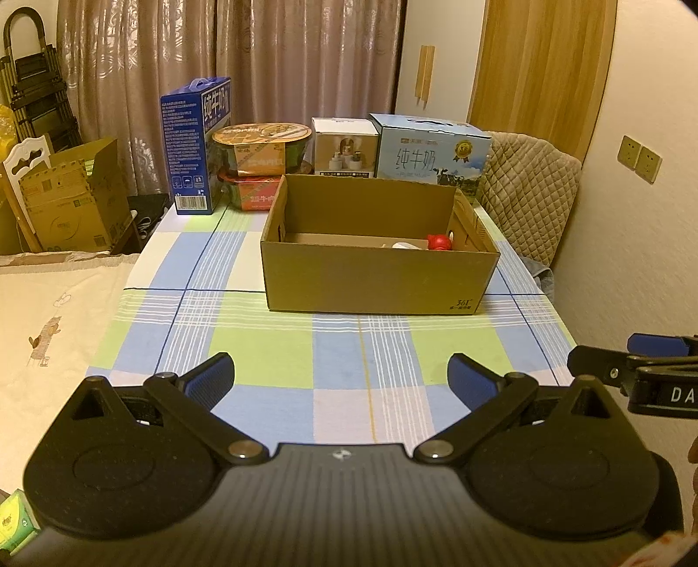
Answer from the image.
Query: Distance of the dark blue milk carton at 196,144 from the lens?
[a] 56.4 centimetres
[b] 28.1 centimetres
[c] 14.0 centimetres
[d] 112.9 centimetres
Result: a
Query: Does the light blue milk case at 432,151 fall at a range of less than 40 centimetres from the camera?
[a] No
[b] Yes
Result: a
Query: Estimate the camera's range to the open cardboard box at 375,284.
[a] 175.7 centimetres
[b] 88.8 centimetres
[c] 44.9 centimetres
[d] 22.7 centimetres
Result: c
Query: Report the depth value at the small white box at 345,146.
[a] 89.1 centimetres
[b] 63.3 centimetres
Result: b
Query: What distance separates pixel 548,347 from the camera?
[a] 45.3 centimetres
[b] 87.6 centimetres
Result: a
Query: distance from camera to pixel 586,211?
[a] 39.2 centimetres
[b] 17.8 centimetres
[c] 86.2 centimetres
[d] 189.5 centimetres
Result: c
